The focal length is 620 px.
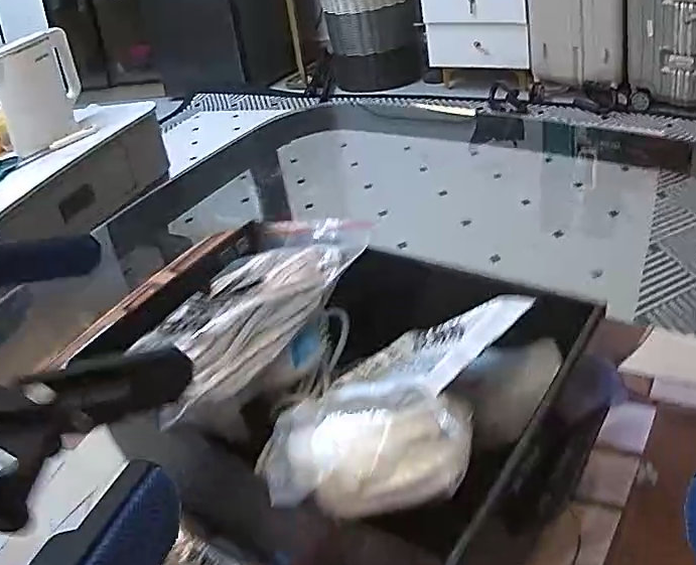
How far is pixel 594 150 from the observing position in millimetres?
514

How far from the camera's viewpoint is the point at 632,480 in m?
0.224

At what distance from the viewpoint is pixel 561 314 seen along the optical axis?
215 mm

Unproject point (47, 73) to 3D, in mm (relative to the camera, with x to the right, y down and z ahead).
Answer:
(-602, -407, 1068)

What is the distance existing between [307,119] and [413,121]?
0.404 feet

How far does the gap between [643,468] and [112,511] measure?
215 millimetres

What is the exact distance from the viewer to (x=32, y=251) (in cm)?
23.4

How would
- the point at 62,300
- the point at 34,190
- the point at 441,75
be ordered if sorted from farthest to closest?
1. the point at 441,75
2. the point at 34,190
3. the point at 62,300

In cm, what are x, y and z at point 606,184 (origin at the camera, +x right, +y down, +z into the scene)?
(21.0, -8.2, 47.3)

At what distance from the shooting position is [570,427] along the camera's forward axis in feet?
0.632

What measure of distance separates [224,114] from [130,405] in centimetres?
222.4

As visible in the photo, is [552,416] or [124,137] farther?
[124,137]

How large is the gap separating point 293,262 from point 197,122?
2.132 m

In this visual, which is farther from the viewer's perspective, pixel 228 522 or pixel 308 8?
pixel 308 8

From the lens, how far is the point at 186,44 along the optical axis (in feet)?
7.799

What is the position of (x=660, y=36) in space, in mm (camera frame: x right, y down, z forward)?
(880, -726, 1526)

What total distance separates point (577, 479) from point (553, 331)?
0.067 metres

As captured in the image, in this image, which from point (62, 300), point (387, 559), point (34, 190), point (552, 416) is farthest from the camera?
point (34, 190)

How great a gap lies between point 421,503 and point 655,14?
1796mm

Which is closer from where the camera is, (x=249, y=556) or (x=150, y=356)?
(x=150, y=356)

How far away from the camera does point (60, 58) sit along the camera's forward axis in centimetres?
112.6

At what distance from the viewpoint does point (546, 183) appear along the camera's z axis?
489 millimetres

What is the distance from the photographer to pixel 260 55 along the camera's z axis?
91.08 inches
